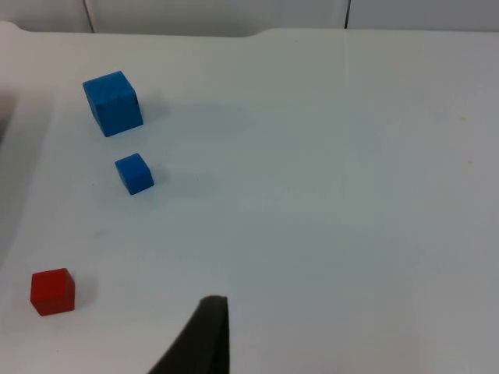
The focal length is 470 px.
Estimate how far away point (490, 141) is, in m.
0.569
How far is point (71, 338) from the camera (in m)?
0.415
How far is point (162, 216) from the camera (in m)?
0.502
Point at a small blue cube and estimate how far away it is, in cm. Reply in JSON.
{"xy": [133, 173], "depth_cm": 50.7}
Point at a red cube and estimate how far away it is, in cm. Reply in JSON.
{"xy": [53, 292], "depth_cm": 41.3}
